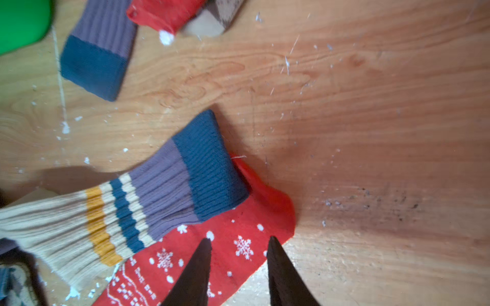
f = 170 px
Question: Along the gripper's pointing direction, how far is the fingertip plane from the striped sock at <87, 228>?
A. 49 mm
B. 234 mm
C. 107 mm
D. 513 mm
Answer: A

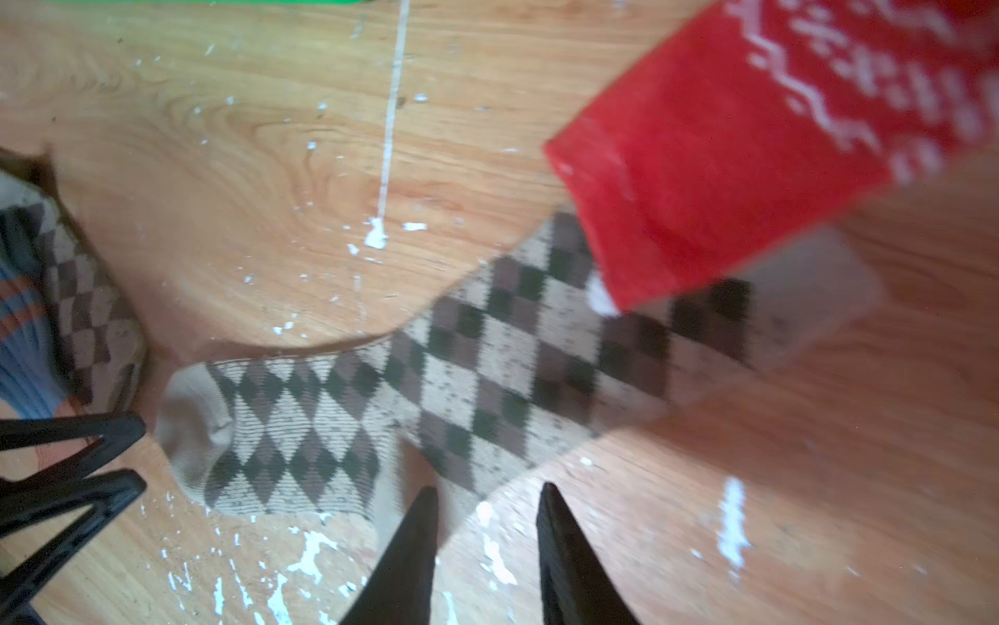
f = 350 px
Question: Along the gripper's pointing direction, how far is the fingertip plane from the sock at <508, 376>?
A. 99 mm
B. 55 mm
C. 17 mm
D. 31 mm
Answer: B

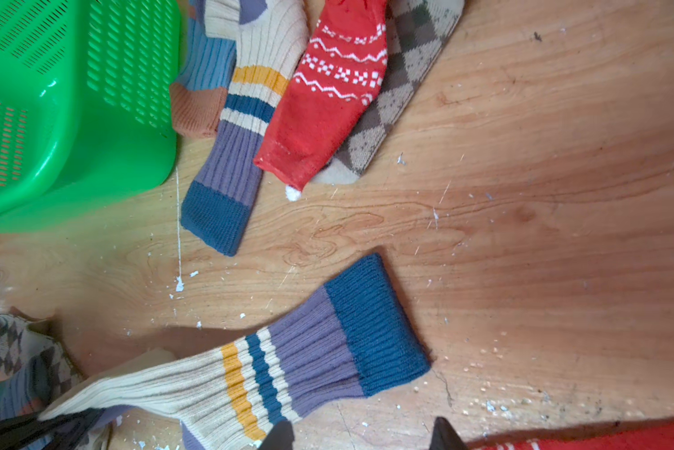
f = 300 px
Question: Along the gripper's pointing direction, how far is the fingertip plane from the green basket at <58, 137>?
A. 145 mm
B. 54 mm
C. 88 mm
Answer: A

